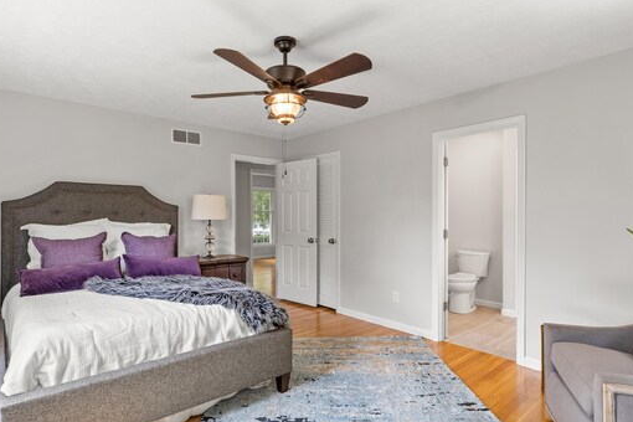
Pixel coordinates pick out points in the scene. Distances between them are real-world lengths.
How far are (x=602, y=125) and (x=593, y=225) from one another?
727 mm

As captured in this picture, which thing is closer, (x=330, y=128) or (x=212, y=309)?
(x=212, y=309)

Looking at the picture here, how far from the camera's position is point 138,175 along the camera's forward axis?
14.0ft

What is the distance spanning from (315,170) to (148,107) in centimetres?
216

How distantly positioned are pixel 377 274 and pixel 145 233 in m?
2.58

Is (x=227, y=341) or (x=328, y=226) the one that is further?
(x=328, y=226)

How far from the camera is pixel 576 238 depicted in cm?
306

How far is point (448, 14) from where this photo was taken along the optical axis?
7.63ft

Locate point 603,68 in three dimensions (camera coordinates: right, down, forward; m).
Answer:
(2.09, -1.03, 2.96)

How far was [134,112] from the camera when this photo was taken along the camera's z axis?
13.9 ft

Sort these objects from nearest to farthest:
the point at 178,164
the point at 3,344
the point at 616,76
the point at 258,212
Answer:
the point at 3,344, the point at 616,76, the point at 178,164, the point at 258,212

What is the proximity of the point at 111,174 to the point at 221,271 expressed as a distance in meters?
1.58

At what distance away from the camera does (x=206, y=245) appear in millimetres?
4791

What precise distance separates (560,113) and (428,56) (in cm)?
118

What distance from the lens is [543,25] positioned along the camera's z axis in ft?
8.18

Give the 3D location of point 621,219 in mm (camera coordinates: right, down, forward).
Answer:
(2147, 61, 2844)

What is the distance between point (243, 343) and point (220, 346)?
165mm

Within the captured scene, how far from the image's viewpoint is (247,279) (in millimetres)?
5341

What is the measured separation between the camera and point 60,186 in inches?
145

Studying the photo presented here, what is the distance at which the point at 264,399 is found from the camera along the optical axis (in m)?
2.59

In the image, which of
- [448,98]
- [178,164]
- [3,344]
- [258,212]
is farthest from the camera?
[258,212]

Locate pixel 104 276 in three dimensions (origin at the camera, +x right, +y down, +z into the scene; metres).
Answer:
(-1.74, 0.54, 3.11)

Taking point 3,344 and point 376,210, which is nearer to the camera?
point 3,344
